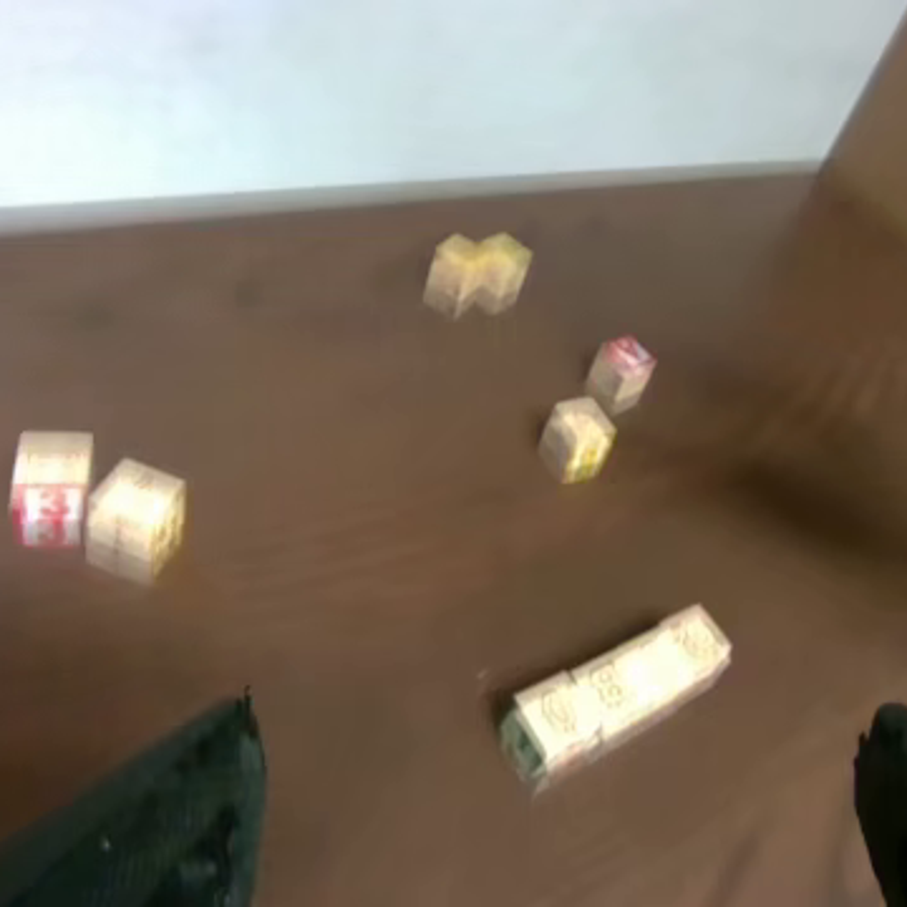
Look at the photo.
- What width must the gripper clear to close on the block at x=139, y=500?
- 0.042m.
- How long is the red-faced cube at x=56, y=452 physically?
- 0.052m.
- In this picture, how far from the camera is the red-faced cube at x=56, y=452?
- 0.369m.
